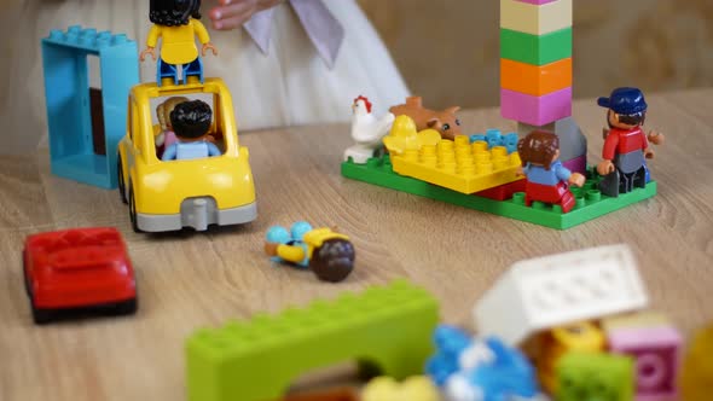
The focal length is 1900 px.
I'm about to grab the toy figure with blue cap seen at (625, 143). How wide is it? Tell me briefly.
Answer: Around 4 cm, I'd say.
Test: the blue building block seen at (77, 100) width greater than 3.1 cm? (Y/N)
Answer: Y
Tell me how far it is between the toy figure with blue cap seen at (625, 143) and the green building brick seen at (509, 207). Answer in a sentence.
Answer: They're about 8 cm apart.
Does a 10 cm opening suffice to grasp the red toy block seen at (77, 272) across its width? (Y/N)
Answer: Y
